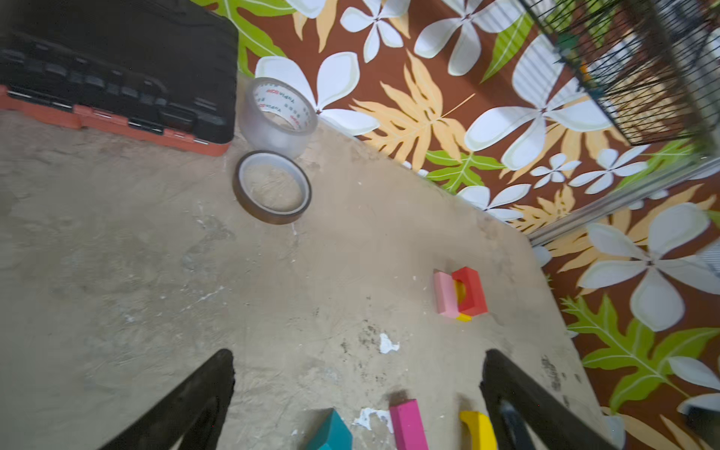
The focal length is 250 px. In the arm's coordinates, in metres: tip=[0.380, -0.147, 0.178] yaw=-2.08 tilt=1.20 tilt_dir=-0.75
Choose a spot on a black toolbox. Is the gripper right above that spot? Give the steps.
Black toolbox: pixel (116, 78)
Going straight down, the gripper lands at: (246, 404)
Error right in the picture ≈ -0.172 m
Error up in the picture ≈ 0.199 m
Picture right, in the arm's axes = (cos(yaw), sin(yaw)) = (cos(-2.08), sin(-2.08)) = (-0.487, -0.873)
Picture up, in the arm's axes = (-sin(yaw), cos(yaw)) = (0.873, -0.487)
Move = error right · picture right + error up · picture up = -0.172 · (-0.487, -0.873) + 0.199 · (0.873, -0.487) = (0.257, 0.053) m
New position = tip + move = (0.380, -0.147) + (0.257, 0.053) = (0.637, -0.094) m
Distance to move = √(0.257² + 0.053²) = 0.262 m
Lined up (within 0.02 m)? 0.262 ≥ 0.02, so no
